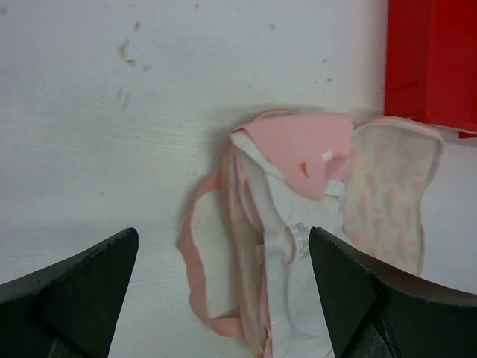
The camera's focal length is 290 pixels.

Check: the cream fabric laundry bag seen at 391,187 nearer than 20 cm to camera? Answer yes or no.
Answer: no
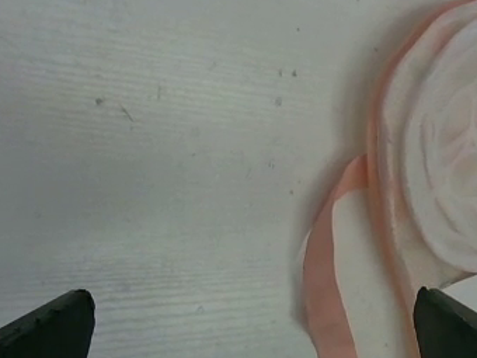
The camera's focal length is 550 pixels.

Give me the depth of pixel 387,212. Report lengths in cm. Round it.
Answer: 28
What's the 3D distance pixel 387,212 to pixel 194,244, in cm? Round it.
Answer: 10
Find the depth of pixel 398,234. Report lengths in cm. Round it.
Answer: 29
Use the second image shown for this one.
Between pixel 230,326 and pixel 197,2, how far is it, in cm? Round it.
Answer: 15
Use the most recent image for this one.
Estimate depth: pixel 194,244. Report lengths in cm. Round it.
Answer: 25
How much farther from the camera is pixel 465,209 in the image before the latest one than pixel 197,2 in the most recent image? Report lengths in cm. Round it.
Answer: 33
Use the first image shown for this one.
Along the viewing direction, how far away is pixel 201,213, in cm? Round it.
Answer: 32
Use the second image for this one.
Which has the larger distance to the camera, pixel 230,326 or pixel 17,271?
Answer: pixel 230,326
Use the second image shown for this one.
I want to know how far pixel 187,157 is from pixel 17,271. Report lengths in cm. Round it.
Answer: 8
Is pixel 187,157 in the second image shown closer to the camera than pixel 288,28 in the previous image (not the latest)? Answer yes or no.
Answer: yes
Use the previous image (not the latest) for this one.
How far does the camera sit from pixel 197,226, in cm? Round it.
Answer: 32
